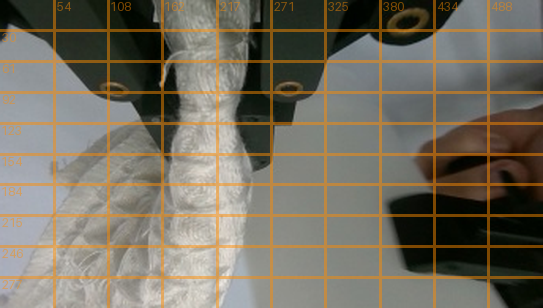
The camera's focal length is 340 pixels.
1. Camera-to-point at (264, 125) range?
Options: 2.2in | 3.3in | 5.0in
3.3in
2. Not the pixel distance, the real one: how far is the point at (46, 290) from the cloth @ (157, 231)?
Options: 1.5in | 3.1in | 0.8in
1.5in
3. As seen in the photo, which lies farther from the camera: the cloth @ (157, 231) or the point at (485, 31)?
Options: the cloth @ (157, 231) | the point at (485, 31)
the point at (485, 31)
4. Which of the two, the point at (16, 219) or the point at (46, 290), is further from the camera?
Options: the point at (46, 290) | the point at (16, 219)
the point at (16, 219)
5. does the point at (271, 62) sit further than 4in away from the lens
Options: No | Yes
No
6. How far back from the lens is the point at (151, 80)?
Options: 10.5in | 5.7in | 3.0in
3.0in
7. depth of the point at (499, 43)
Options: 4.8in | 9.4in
9.4in
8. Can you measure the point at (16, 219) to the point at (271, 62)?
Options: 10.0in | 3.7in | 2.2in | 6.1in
10.0in
